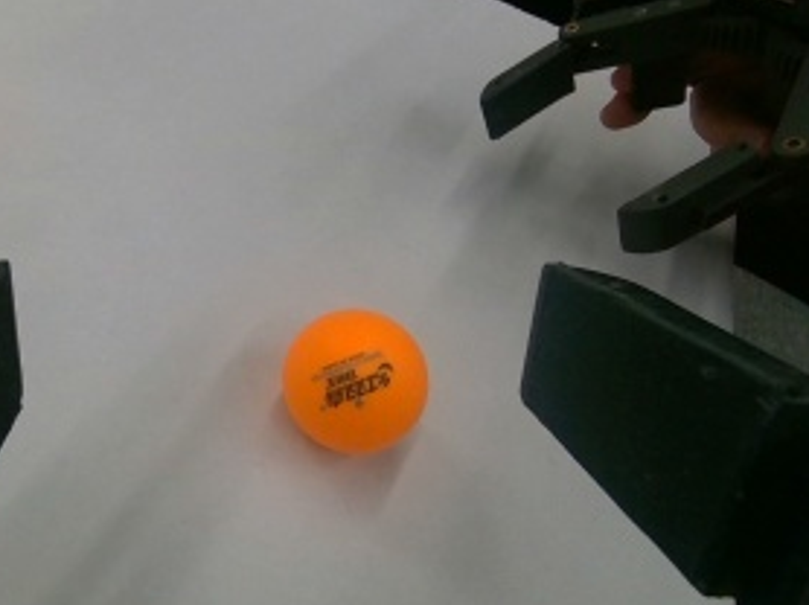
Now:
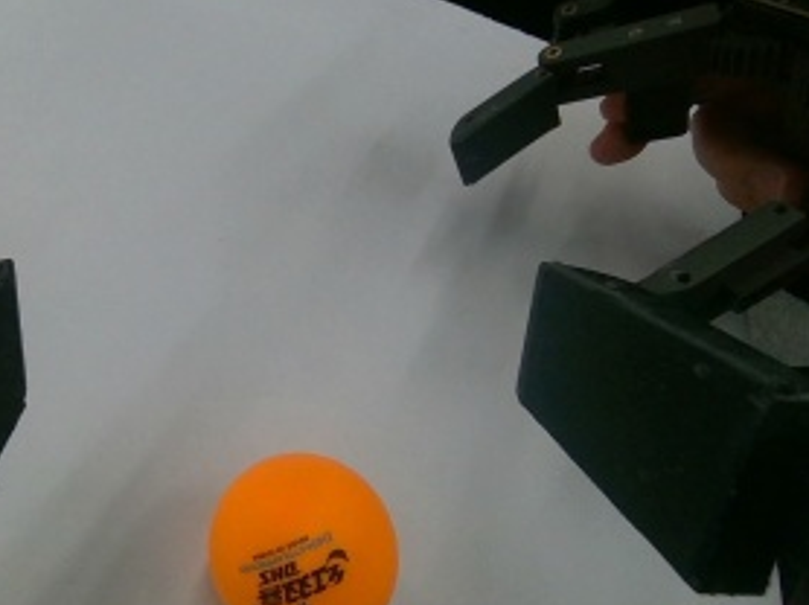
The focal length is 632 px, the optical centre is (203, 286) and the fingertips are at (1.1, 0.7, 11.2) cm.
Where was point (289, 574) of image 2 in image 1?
[350, 378]
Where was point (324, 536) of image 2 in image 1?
[376, 354]
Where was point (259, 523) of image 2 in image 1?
[325, 349]
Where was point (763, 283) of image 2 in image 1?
[725, 204]
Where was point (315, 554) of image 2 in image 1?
[369, 365]
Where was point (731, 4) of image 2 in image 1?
out of view
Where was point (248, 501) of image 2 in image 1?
[317, 335]
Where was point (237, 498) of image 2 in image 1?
[304, 340]
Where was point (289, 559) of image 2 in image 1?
[350, 368]
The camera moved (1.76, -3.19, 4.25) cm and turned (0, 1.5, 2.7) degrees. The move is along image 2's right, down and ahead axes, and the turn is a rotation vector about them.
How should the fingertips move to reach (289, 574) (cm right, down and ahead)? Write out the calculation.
Match in image 1: (350, 378)
Lens distortion: small
Corrected for the turn = (350, 378) rotated by (0, -1.5, -2.7) degrees = (337, 371)
Shift in y = 371 − 574 = -203 px
Pixels from centre = 371 − 286 = 85 px
Depth = (focal length × move down − pixels from centre × move ahead) / shift = (632 × (-3.19) − 85 × 4.25) / (-203) = (-2016.08 − 361.25) / (-203) = -2377.33 / (-203) = 11.7 cm
Right of the camera = (x − centre x) × depth / focal length = (289 − 203) × 11.7 / 632 = 1.6 cm
Down from the camera = (y − centre y) × depth / focal length = (574 − 286) × 11.7 / 632 = 5.3 cm
From the fingertips = (right, down, depth) − fingertips = (1.6, 5.3, 11.7) − (1.1, 0.7, 11.2) = (0.5, 4.6, 0.5) cm
Would the fingertips close on that exact spot? no
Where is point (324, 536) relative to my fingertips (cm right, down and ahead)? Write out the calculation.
Match in image 1: (376, 354)
Lens distortion: small
Corrected for the turn = (376, 354) rotated by (0, -1.5, -2.7) degrees = (361, 346)
Shift in y = 346 − 536 = -190 px
Pixels from centre = 346 − 286 = 60 px
Depth = (focal length × move down − pixels from centre × move ahead) / shift = (632 × (-3.19) − 60 × 4.25) / (-190) = (-2016.08 − 255) / (-190) = -2271.08 / (-190) = 12.0 cm
Right of the camera = (x − centre x) × depth / focal length = (324 − 203) × 12.0 / 632 = 2.3 cm
Down from the camera = (y − centre y) × depth / focal length = (536 − 286) × 12.0 / 632 = 4.7 cm
From the fingertips = (right, down, depth) − fingertips = (2.3, 4.7, 12.0) − (1.1, 0.7, 11.2) = (1.2, 4.0, 0.8) cm
Would the fingertips close on that exact spot? no
